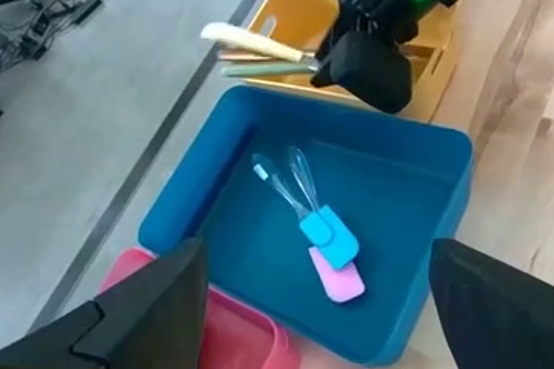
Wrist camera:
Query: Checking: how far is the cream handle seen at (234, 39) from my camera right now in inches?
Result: I'd say 19.4 inches.
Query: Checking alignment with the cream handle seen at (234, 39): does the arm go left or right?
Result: That's left.
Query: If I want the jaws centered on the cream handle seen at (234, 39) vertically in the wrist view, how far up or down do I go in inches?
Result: Jog 0.4 inches up.
